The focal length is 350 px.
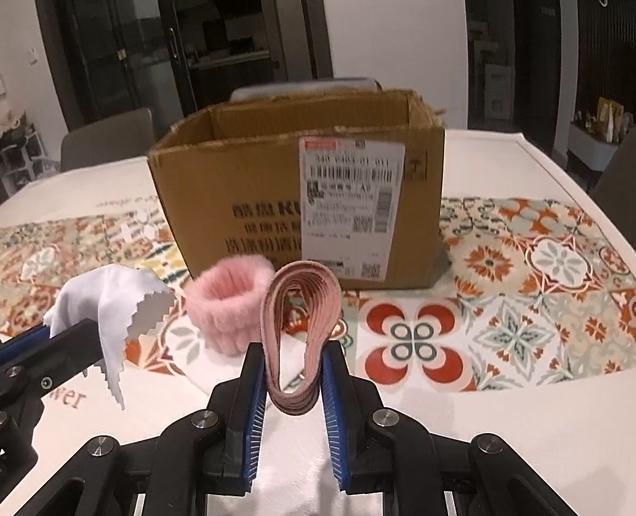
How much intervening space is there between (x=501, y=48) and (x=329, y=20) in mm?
2622

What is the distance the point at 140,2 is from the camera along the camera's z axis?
7.523ft

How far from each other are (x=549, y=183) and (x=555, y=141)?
2.46 metres

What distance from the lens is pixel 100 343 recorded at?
117 mm

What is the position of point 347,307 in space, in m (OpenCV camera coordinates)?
(0.026, 0.043, 0.300)

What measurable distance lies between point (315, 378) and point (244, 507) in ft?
0.44

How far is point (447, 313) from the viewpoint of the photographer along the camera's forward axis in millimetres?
282

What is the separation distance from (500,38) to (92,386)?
390.7 centimetres

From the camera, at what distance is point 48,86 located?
1374mm

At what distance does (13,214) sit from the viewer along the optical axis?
641 mm

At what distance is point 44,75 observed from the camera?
4.362 feet

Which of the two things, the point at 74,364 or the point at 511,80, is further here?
the point at 511,80

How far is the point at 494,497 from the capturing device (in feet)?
0.16

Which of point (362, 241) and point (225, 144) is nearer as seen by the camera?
point (225, 144)

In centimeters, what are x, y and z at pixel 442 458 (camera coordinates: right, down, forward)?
(2.9, 4.6, 6.7)

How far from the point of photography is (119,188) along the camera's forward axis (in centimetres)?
61.3

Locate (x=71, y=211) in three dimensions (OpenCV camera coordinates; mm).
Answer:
(-489, -96, 566)

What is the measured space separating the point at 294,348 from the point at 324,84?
62.0 cm

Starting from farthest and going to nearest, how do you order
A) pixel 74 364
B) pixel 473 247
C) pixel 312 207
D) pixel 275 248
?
pixel 473 247 → pixel 275 248 → pixel 312 207 → pixel 74 364

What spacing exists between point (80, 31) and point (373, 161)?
2079 mm

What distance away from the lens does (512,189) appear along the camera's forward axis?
1.444 feet

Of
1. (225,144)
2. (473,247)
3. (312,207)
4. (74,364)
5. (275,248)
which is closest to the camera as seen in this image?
(74,364)

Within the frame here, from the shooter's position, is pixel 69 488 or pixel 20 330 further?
pixel 20 330
